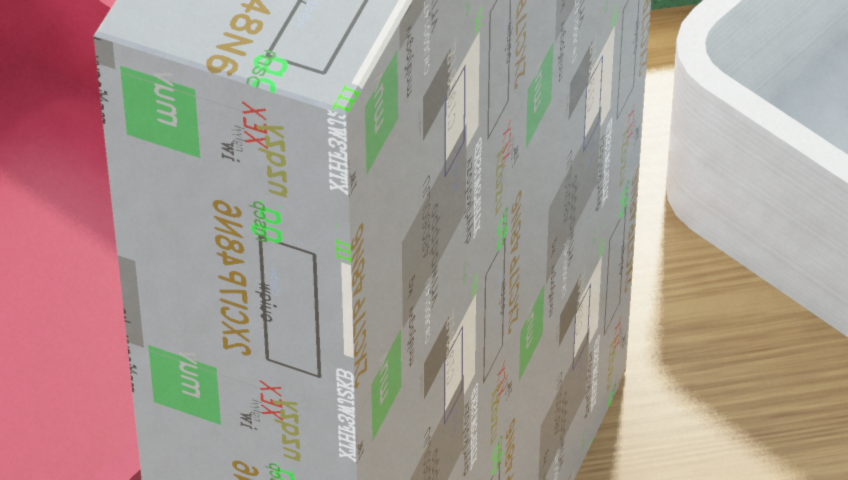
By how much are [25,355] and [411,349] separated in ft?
0.885

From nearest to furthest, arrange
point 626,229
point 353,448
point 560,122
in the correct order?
point 353,448
point 560,122
point 626,229

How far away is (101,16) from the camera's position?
107.2 cm

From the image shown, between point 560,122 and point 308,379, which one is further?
point 560,122

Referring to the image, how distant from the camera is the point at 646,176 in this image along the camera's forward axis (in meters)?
1.088

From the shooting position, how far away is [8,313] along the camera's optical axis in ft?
3.454

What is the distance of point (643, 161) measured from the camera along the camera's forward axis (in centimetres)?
109.2

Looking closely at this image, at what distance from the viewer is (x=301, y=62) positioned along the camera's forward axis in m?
0.702

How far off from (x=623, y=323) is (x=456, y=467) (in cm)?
15.3

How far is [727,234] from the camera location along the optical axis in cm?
106.3

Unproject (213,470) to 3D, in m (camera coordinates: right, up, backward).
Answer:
(-0.046, -0.051, -0.808)

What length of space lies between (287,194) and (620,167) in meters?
0.241

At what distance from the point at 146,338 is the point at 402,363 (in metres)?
0.057

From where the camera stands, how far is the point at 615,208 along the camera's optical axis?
0.958 m

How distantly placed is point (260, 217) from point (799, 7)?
1.264 feet

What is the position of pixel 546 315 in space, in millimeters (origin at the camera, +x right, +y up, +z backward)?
(31, -19, -918)

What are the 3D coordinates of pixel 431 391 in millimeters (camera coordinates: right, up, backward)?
(2, -34, -827)

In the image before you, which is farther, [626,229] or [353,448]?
[626,229]

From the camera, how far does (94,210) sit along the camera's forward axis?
107.7 centimetres

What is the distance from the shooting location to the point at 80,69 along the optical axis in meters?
1.101

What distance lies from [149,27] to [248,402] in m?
0.107

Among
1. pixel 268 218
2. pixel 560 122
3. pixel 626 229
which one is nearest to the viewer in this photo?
pixel 268 218

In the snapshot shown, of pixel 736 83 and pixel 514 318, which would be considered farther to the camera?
pixel 736 83
